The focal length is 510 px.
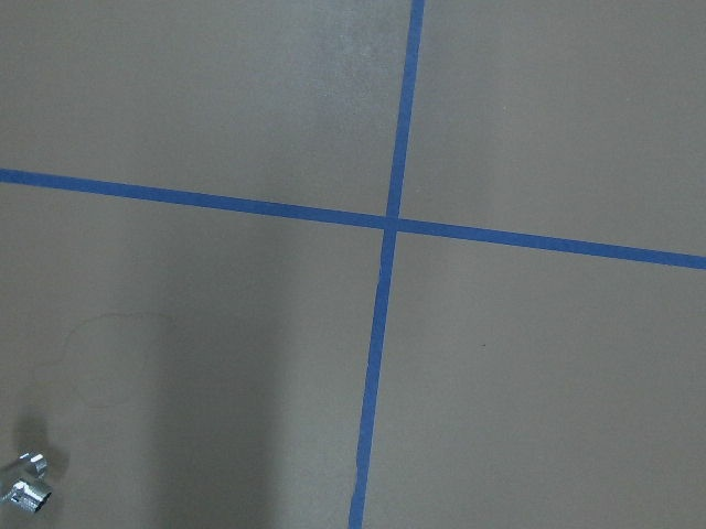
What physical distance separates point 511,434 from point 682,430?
135 millimetres

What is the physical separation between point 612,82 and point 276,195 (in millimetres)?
284

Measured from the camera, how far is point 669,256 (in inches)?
15.74

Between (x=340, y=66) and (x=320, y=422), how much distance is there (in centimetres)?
27.5

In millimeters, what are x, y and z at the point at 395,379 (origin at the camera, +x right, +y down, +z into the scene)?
(32, 89, 386)

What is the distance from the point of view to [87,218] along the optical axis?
384mm

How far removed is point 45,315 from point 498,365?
0.342 metres

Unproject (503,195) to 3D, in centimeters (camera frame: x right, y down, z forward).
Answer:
(11.8, -5.2, 39.8)

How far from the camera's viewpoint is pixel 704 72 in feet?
1.348

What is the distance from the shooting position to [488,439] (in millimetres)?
386

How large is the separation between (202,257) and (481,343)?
0.731ft

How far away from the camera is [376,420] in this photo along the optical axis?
38.3cm

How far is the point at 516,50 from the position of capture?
0.406 metres

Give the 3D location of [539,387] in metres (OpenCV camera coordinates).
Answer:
(0.143, 0.096, 0.390)

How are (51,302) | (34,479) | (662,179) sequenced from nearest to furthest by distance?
(34,479) < (51,302) < (662,179)

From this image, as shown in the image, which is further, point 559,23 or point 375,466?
point 559,23

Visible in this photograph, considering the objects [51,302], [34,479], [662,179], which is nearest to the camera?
[34,479]

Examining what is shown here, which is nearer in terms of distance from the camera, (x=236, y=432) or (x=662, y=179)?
(x=236, y=432)

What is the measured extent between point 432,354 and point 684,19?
1.123ft

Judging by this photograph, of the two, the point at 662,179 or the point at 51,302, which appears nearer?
the point at 51,302

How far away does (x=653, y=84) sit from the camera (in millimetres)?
409

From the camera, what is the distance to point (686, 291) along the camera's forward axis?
39.9 centimetres

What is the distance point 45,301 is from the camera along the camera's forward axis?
0.379m
